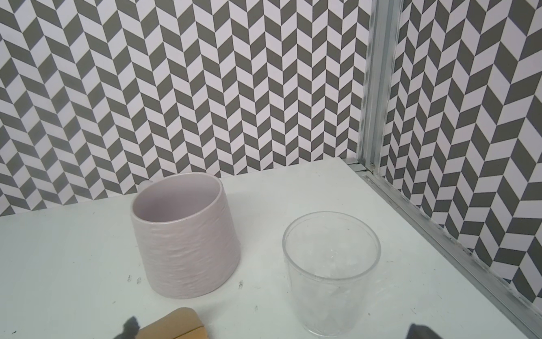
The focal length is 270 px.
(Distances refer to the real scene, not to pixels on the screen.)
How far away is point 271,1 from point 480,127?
29.7 centimetres

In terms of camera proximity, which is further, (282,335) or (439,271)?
(439,271)

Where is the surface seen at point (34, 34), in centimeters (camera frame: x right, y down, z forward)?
(-31.9, -16.9, 34.5)

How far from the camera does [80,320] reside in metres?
0.233

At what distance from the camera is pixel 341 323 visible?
0.214m

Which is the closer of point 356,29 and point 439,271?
point 439,271

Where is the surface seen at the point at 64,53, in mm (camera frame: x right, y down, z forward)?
(-289, -151, 361)

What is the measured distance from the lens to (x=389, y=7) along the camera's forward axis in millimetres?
403

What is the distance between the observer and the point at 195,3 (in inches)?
14.75

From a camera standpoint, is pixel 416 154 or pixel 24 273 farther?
pixel 416 154

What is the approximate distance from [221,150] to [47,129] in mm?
274

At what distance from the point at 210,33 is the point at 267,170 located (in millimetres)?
214

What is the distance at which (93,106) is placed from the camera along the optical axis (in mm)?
397

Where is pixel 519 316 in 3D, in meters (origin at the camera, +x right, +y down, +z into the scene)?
(0.230, 0.129, 0.271)

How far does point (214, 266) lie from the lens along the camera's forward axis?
0.834 ft

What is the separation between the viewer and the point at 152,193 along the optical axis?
0.921 feet

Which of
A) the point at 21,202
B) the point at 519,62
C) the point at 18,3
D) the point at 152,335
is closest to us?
the point at 152,335

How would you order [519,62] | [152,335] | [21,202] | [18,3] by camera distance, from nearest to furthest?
[152,335]
[519,62]
[18,3]
[21,202]

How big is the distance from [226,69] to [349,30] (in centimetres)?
19.5

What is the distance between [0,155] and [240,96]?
39.7 centimetres

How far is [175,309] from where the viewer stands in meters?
0.237

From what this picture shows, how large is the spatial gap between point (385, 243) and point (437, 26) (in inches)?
9.82

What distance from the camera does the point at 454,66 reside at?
13.30 inches
